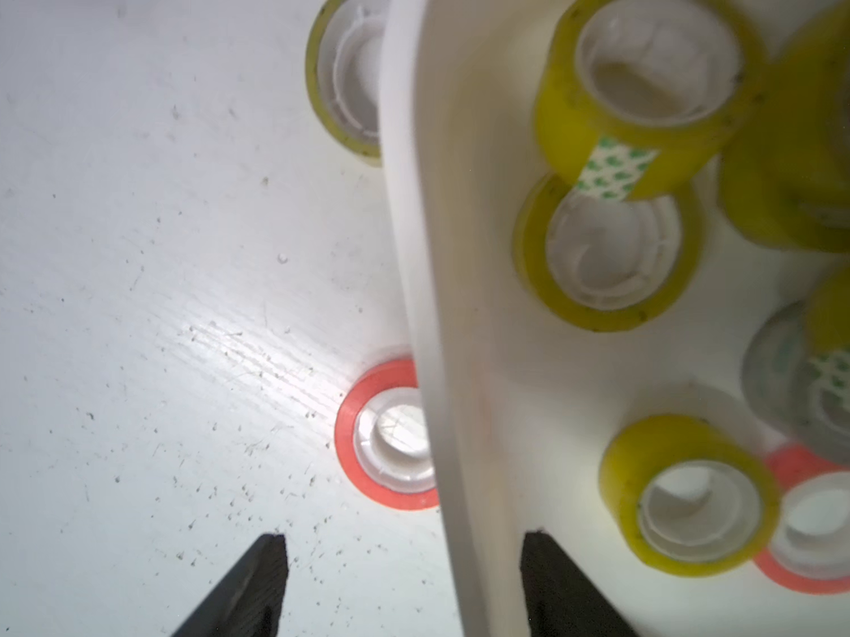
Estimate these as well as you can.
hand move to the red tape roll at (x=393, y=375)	left by 0.3 centimetres, up by 1.3 centimetres, forward by 5.7 centimetres
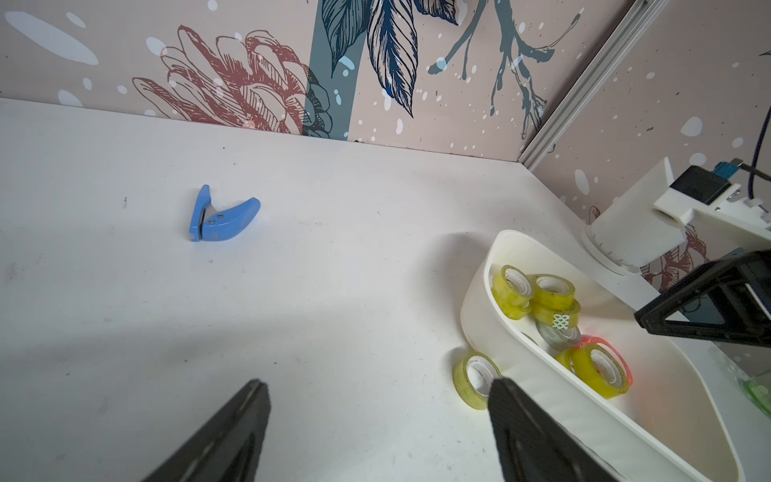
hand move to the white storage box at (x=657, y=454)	right by 20.8 centimetres, down by 14.1 centimetres, forward by 4.9 centimetres
